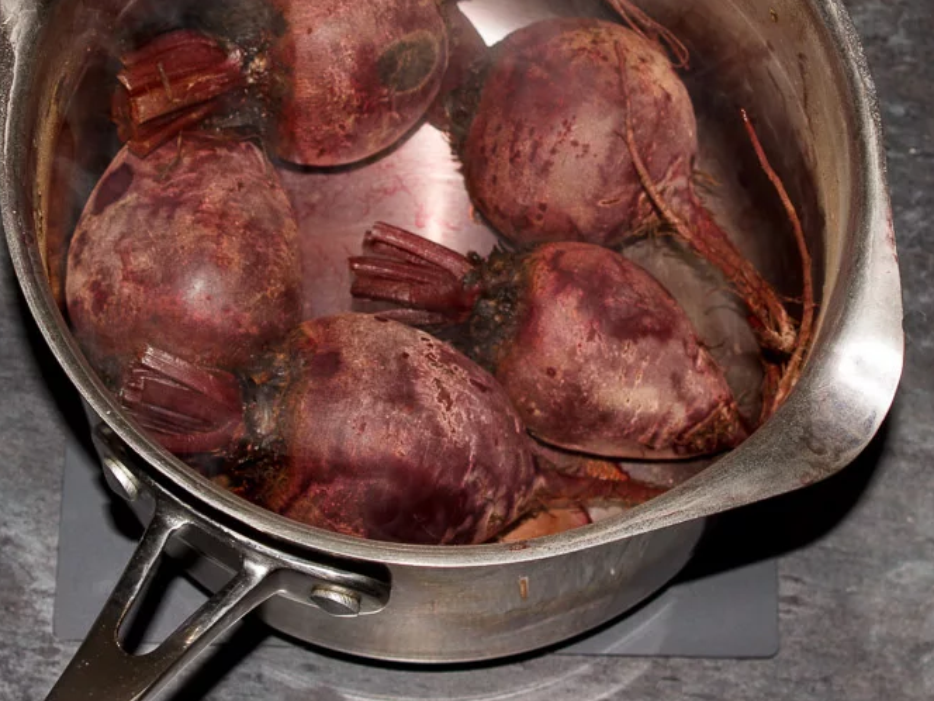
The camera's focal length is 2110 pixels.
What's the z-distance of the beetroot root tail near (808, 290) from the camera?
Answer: Maybe 485 mm.
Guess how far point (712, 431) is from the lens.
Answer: I'd say 500 mm.
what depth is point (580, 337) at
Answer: The camera is 491 mm from point (580, 337).
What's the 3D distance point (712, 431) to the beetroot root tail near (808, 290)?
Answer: About 42 mm, straight-line.
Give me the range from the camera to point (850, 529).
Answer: Around 548 mm.
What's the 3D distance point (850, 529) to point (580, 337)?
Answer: Estimated: 108 mm.
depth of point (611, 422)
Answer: Somewhere near 496 mm.
